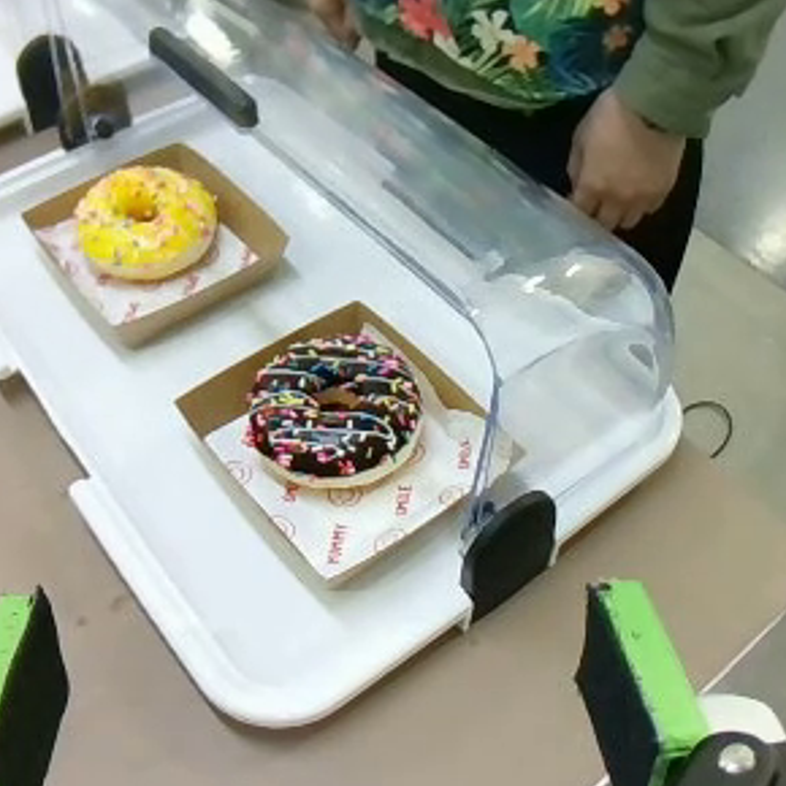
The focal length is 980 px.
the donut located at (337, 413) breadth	9 cm
